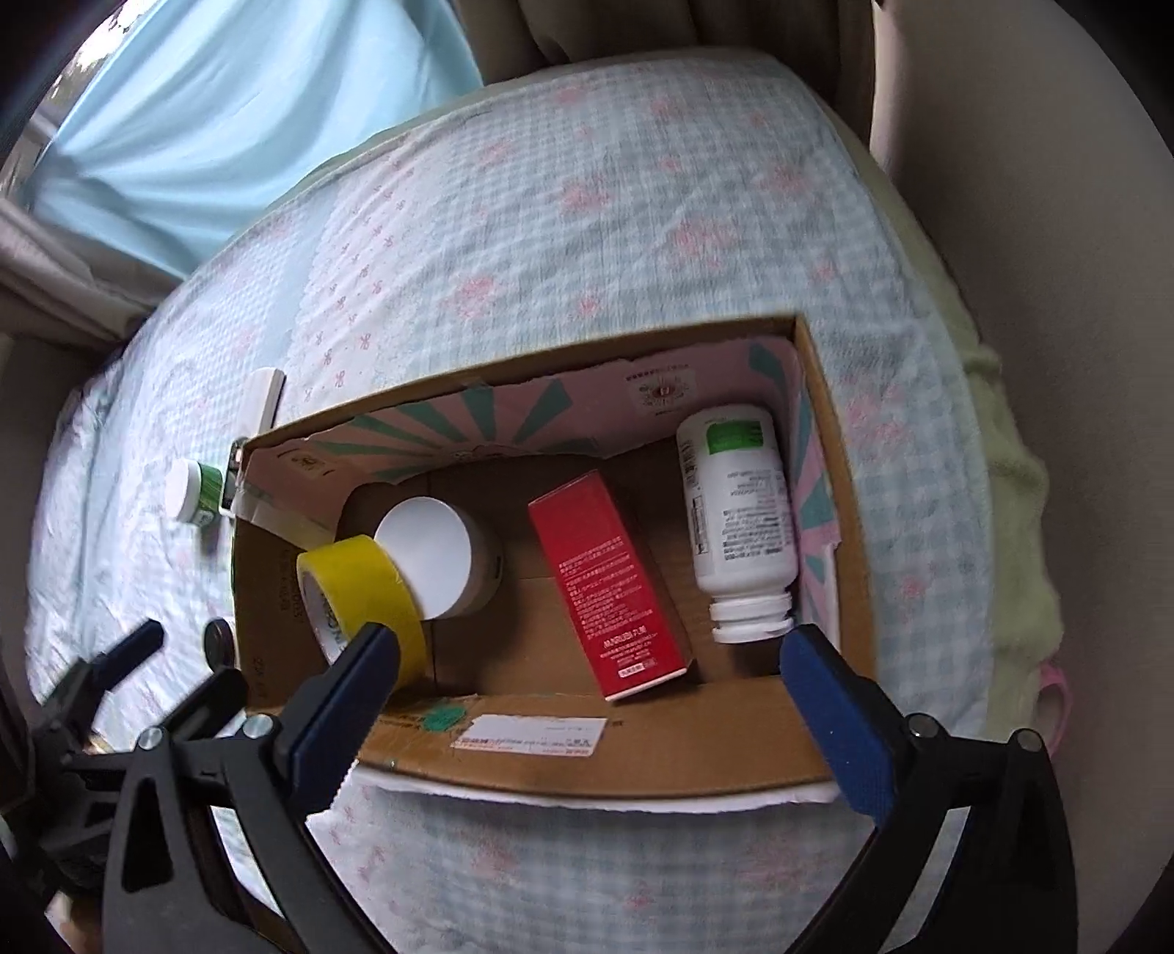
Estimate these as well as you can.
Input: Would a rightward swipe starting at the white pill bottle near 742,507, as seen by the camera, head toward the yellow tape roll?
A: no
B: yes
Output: A
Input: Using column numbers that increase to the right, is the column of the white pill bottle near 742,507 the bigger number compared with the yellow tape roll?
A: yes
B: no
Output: A
